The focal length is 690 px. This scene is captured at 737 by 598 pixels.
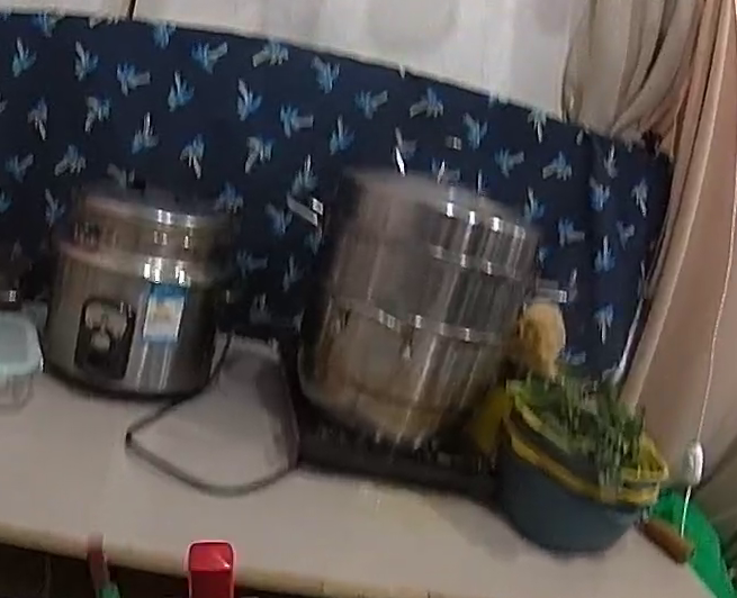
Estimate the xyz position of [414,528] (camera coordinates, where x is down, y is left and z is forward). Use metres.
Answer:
(0.264, -0.060, 0.779)

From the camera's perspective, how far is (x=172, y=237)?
83.9 centimetres

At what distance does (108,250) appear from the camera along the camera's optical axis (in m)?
0.815

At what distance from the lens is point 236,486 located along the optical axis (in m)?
0.746

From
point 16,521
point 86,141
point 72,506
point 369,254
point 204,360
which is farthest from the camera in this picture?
point 86,141

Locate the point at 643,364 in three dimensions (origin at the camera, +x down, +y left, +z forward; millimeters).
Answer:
(96, -498, 1178)

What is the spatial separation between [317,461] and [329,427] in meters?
0.047

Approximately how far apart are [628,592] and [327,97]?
0.843m

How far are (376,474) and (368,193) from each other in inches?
13.71

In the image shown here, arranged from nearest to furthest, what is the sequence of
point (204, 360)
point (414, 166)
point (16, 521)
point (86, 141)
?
point (16, 521)
point (204, 360)
point (86, 141)
point (414, 166)

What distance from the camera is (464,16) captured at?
122.3 centimetres

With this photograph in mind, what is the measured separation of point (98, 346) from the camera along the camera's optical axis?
2.679 feet

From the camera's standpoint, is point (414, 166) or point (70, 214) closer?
point (70, 214)

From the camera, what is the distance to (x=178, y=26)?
101.0 cm

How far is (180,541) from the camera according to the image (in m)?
0.615

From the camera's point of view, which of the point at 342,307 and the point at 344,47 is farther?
the point at 344,47

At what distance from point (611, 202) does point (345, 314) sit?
611 millimetres

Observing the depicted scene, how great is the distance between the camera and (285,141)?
1.093m

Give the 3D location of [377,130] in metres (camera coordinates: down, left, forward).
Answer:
(-0.276, -0.022, 1.117)

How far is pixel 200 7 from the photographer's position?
1.116 meters

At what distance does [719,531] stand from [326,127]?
1.149 meters

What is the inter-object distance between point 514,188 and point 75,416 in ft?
2.682

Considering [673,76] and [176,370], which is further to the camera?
[673,76]
